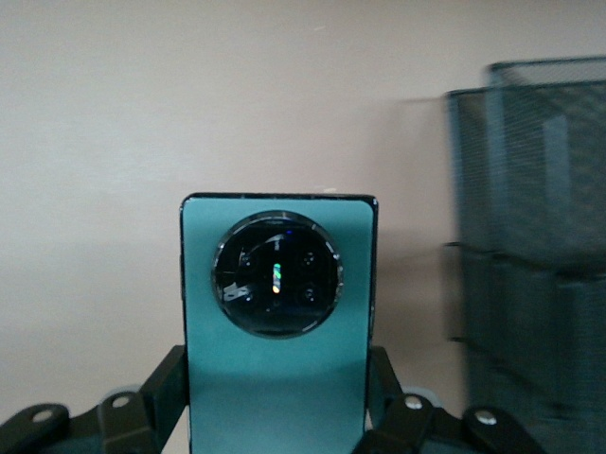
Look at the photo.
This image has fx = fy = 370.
[request] Which is the far one, pixel (478, 320) or pixel (550, 349)? Tell me briefly.
[reply] Checking pixel (478, 320) against pixel (550, 349), the farther from the camera turns out to be pixel (478, 320).
[request] Which is the far one, pixel (202, 142) or pixel (270, 414)? Tell me briefly.
[reply] Checking pixel (202, 142) against pixel (270, 414), the farther from the camera turns out to be pixel (202, 142).
[request] Can you tell how far pixel (272, 78) is from the camera? Tell me briefly.
[reply] Pixel (272, 78) appears at a camera distance of 31.0 centimeters.
[request] How far is pixel (574, 100) from where the picture was taken? Tell me briefly.
[reply] The camera sees pixel (574, 100) at a depth of 33.3 centimeters.
[request] Pixel (550, 349) and pixel (391, 37): distance? Tell me briefly.
[reply] The real-world distance between pixel (550, 349) and pixel (391, 37) is approximately 27.0 centimeters.
[request] Distance of pixel (391, 37) from the lens? Tell me briefly.
[reply] The camera sees pixel (391, 37) at a depth of 31.8 centimeters.
[request] how far is it pixel (270, 414) to pixel (574, 100)
Tell me briefly.
[reply] Pixel (270, 414) and pixel (574, 100) sit about 37.5 centimeters from each other.
